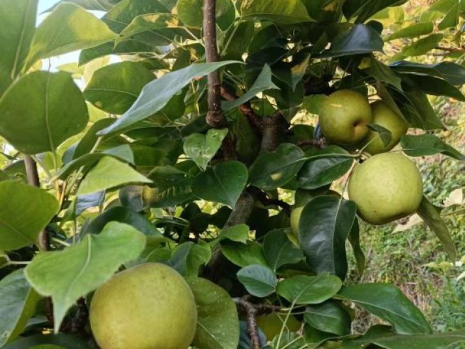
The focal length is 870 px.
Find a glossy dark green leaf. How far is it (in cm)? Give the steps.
Pixel: (161, 93)
Endpoints: (103, 133), (230, 61)
Size in pixels = √((230 - 103)² + (133 - 61)²) = 146 px
Actual size ≈ 11.6 cm
Depth = focal length × actual size / size in pixels = 870 × 11.6 / 146 = 69.1 cm
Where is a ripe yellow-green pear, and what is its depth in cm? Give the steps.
Pixel: (144, 316)
Endpoints: (92, 331), (194, 300)
Size in pixels = √((194 - 92)² + (331 - 300)²) = 107 px
Actual size ≈ 8.0 cm
Depth = focal length × actual size / size in pixels = 870 × 8.0 / 107 = 65.0 cm
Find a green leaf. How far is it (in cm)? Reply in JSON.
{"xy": [422, 340], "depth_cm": 76.7}
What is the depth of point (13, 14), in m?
0.650
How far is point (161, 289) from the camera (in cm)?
66.4
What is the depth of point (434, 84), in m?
0.966
